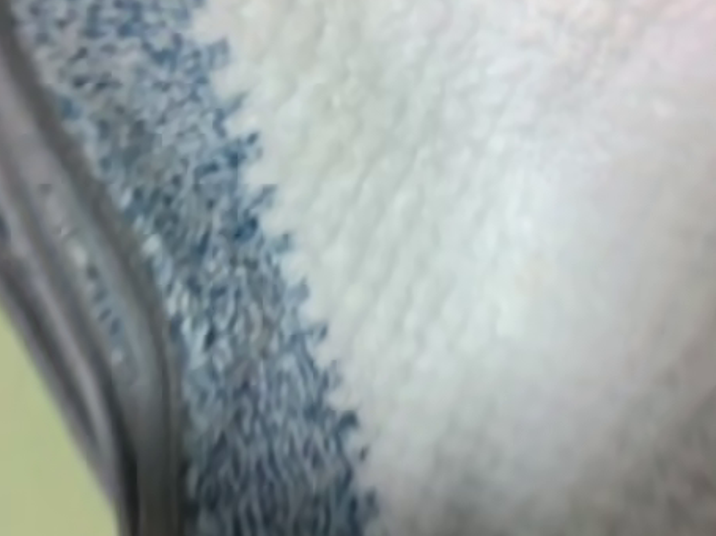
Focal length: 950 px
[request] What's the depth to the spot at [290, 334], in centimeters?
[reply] roughly 16.4 centimeters
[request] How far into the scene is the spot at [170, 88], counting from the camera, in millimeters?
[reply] roughly 158 millimeters
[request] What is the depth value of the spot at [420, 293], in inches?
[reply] roughly 6.5 inches
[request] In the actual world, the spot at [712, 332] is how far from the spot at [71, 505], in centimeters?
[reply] roughly 15.5 centimeters
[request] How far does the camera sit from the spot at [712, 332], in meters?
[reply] roughly 0.159 meters
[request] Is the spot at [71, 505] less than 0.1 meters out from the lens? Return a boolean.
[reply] false
